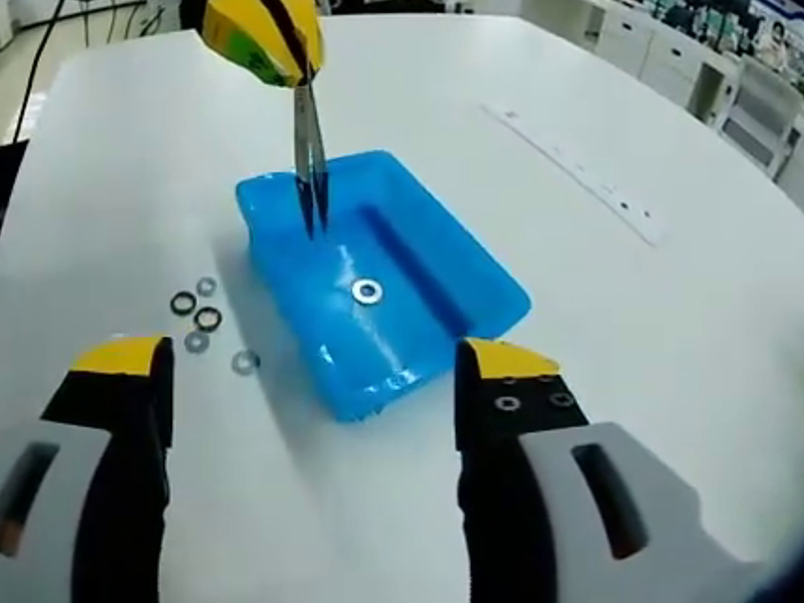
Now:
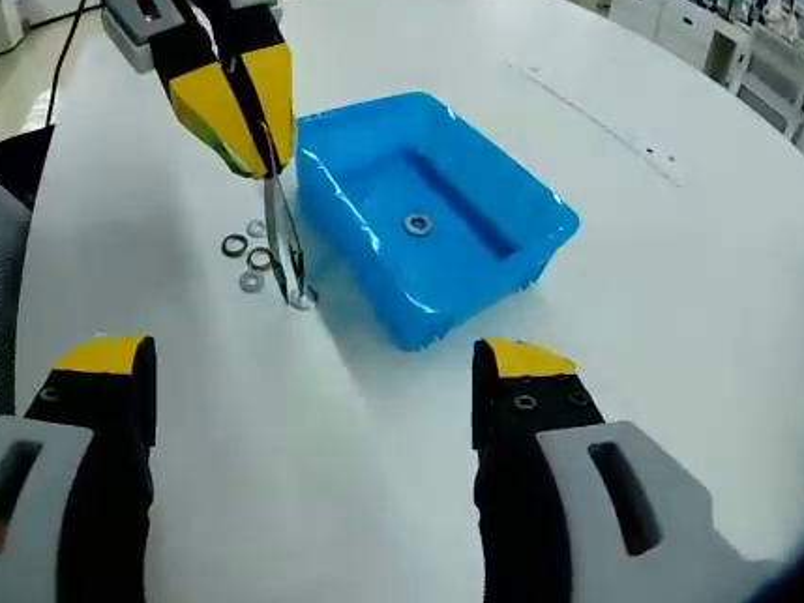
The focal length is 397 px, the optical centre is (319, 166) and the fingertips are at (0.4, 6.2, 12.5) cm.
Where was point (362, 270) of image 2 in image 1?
[304, 339]
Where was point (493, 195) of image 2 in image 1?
[449, 266]
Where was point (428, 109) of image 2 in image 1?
[387, 170]
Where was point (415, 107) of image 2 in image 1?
[374, 167]
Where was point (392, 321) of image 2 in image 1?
[328, 396]
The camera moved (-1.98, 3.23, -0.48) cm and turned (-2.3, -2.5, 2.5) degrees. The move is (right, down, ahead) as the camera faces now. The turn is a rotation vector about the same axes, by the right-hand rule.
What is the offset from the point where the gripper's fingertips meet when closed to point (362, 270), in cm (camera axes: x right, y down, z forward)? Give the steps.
Match in image 1: (304, 339)
Lens distortion: too large to triangulate
Depth ≈ 21.1 cm
Right of the camera ≈ 2.3 cm
Down from the camera ≈ 5.7 cm
From the fingertips = (right, down, depth) - fingertips = (2.3, 5.7, 21.1) - (0.4, 6.2, 12.5) = (1.9, -0.5, 8.6) cm
Between the fingers? no
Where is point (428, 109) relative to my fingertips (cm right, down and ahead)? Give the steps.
Match in image 1: (387, 170)
Lens distortion: small
Corrected for the turn = (387, 170) rotated by (2.3, 2.5, -2.5) degrees = (405, 151)
Shift in y = 151 - 109 = 42 px
Pixels from centre = 151 - 166 = -15 px
Depth = (focal length × move down - pixels from centre × move ahead) / shift = (397 × 3.23 - (-15) × (-0.48)) / 42 = (1282.31 - 7.2) / 42 = 1275.11 / 42 = 30.4 cm
Right of the camera ≈ 8.6 cm
Down from the camera ≈ -4.5 cm
From the fingertips = (right, down, depth) - fingertips = (8.6, -4.5, 30.4) - (0.4, 6.2, 12.5) = (8.2, -10.7, 17.9) cm
Between the fingers? no
